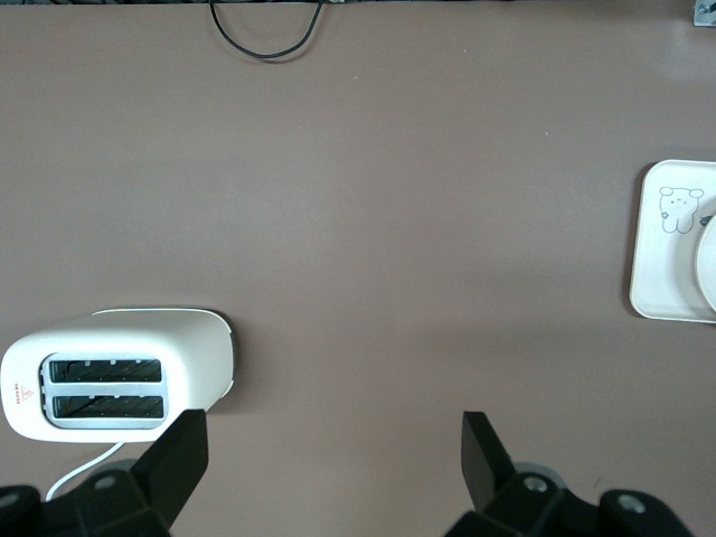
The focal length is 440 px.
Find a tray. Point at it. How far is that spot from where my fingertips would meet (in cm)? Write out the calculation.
Where the fingertips would meet: at (334, 437), depth ≈ 16.4 cm
Tray: at (668, 252), depth ≈ 60.4 cm
Ahead = object depth - fingertip depth = 60.4 - 16.4 = 44.0 cm
Right of the fingertips ≈ 44.2 cm
Down from the fingertips ≈ -9.2 cm
Distance = √(ahead² + right² + down²) = √(44.0² + 44.2² + (-9.2)²) = 63.0 cm
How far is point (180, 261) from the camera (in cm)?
63.2
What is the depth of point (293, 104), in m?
0.610
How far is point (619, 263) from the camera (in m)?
0.612
